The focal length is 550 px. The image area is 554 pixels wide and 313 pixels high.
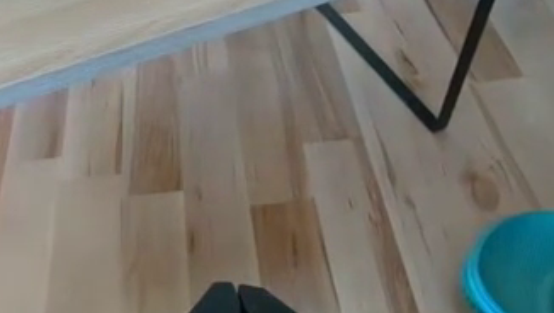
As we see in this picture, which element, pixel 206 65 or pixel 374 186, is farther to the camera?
pixel 206 65

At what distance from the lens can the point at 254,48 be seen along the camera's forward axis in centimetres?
48.3

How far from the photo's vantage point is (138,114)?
430mm

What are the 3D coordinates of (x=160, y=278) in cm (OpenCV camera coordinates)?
(-7.3, 7.6, 33.6)

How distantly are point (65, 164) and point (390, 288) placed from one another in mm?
243

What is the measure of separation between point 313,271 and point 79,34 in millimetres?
194

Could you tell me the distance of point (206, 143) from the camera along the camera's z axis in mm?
412

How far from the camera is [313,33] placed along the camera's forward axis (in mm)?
496

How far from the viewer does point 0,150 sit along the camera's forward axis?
40.3cm

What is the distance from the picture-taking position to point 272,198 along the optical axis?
0.379 metres

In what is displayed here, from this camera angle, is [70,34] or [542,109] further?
[542,109]

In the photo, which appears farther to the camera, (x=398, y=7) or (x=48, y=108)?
(x=398, y=7)

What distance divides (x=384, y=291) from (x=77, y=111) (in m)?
0.271

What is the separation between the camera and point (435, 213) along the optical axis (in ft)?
1.226

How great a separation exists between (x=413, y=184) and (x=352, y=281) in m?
0.088

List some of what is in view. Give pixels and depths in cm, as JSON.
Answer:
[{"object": "shelf", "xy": [72, 22], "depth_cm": 25.7}]

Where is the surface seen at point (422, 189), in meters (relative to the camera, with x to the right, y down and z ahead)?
(0.095, 0.023, 0.386)

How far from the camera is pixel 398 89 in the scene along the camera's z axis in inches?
17.54
